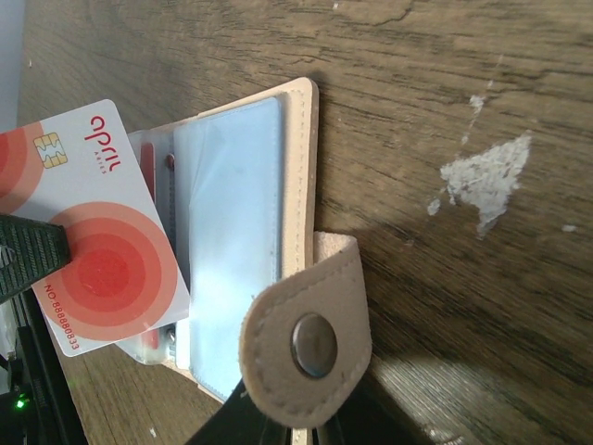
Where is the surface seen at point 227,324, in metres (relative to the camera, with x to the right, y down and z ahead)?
(-0.022, 0.034, 0.120)

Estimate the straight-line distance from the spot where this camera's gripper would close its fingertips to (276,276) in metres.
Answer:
0.021

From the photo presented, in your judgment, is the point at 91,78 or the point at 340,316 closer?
the point at 340,316

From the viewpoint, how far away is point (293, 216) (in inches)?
3.88

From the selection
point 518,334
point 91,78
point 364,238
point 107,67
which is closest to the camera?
point 518,334

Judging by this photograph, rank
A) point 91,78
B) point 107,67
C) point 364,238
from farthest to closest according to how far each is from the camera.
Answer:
point 91,78 → point 107,67 → point 364,238

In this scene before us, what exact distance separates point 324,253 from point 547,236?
0.050 meters

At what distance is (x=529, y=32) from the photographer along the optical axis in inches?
2.52

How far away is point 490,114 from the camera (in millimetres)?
69

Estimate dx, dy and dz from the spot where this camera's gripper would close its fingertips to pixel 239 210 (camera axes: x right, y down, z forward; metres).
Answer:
(-0.019, -0.038, 0.018)

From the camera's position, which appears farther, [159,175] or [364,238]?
[159,175]

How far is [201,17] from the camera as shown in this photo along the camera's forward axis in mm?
140

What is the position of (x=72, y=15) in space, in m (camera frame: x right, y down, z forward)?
(-0.161, -0.150, 0.259)

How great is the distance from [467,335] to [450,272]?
13 mm

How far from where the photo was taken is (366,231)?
8.8cm

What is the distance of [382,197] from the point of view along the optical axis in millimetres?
85

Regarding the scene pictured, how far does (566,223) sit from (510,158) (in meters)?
0.015

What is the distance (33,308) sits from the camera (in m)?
0.364

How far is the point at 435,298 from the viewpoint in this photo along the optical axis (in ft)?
0.252

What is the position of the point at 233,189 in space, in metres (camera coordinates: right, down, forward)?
(-0.019, -0.010, 0.115)

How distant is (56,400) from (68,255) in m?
0.241

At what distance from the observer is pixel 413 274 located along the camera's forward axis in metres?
0.080

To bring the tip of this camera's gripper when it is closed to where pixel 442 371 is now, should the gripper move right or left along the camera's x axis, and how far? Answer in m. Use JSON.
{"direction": "right", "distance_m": 0.030}

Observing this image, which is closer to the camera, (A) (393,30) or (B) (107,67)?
(A) (393,30)

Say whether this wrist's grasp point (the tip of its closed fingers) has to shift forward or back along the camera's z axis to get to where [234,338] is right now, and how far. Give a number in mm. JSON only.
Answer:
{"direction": "forward", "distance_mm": 21}

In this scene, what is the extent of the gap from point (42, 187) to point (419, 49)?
130mm

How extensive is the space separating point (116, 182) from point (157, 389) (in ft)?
0.337
